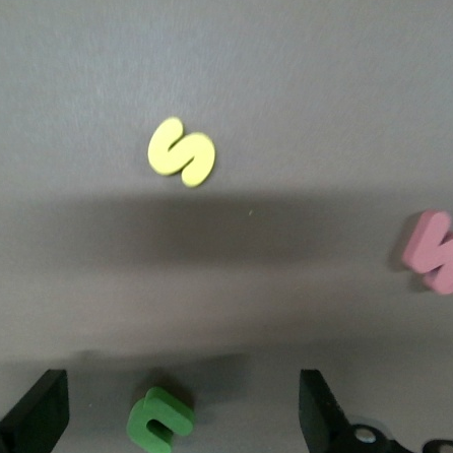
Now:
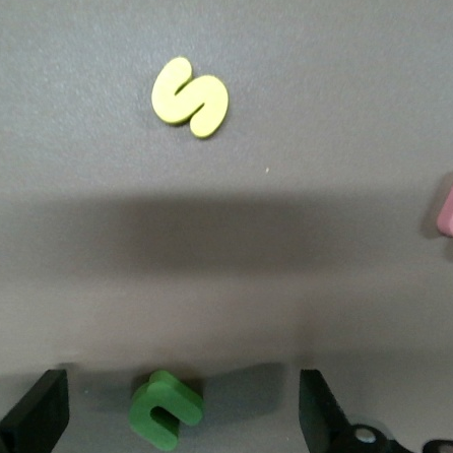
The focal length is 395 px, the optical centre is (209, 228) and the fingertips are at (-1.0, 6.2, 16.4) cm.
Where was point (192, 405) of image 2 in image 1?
[184, 418]
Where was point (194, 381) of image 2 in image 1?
[186, 391]
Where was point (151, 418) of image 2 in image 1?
[148, 430]
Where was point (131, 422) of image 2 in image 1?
[129, 432]
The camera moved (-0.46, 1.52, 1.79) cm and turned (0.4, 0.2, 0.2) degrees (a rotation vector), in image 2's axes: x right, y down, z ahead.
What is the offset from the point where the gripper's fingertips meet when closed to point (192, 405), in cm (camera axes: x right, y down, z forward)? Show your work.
Match in image 1: (184, 418)
Lens distortion: small
With the camera's turn undone = (184, 418) rotated by (-0.4, -0.2, -0.2) degrees = (183, 422)
Parallax in y = 422 - 405 = 17 px
Pixels from centre = 422 - 228 = 194 px
Depth = (focal length * move down - pixels from centre * move ahead) / parallax = (395 * 1.52 - 194 * 1.79) / 17 = (600.4 - 347.26) / 17 = 253.14 / 17 = 14.9 cm
Right of the camera = (x - centre x) * depth / focal length = (192 - 209) * 14.9 / 395 = -0.6 cm
Down from the camera = (y - centre y) * depth / focal length = (405 - 228) * 14.9 / 395 = 6.7 cm
From the fingertips = (right, down, depth) - fingertips = (-0.6, 6.7, 14.9) - (-1.0, 6.2, 16.4) = (0.4, 0.5, -1.5) cm
Between the fingers? yes
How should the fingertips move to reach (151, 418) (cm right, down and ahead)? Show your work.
Match in image 1: (148, 430)
Lens distortion: small
With the camera's turn undone = (148, 430) rotated by (-0.4, -0.2, -0.2) degrees = (147, 434)
Parallax in y = 434 - 418 = 16 px
Pixels from centre = 434 - 228 = 206 px
Depth = (focal length * move down - pixels from centre * move ahead) / parallax = (395 * 1.52 - 206 * 1.79) / 16 = (600.4 - 368.74) / 16 = 231.66 / 16 = 14.5 cm
Right of the camera = (x - centre x) * depth / focal length = (151 - 209) * 14.5 / 395 = -2.1 cm
Down from the camera = (y - centre y) * depth / focal length = (418 - 228) * 14.5 / 395 = 7.0 cm
From the fingertips = (right, down, depth) - fingertips = (-2.1, 7.0, 14.5) - (-1.0, 6.2, 16.4) = (-1.1, 0.8, -1.9) cm
Between the fingers? yes
